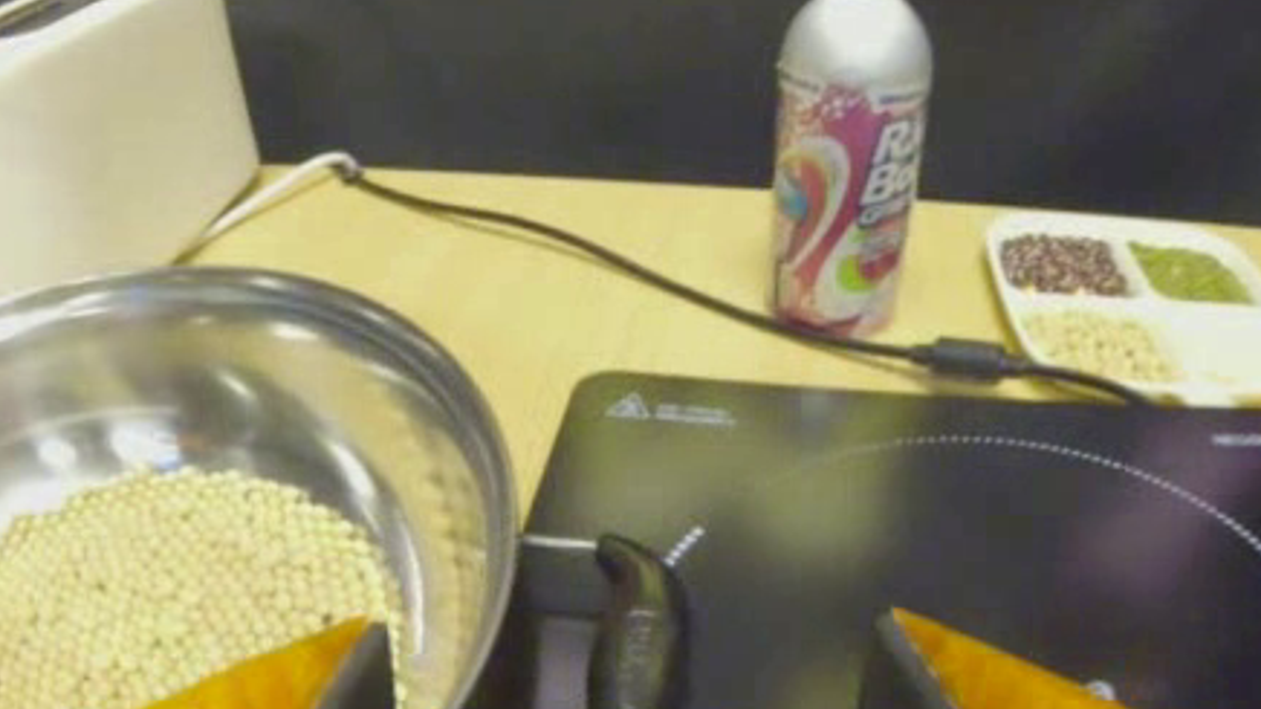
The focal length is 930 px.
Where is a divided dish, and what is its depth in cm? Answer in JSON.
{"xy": [1146, 302], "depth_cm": 41.0}
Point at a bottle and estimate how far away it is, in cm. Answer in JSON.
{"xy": [848, 131], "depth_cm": 36.8}
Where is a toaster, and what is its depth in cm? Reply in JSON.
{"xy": [50, 122], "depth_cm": 37.6}
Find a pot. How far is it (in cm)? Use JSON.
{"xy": [93, 533], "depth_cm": 29.3}
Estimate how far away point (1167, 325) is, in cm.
39.1
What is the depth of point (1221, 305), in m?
0.40
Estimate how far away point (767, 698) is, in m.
0.21
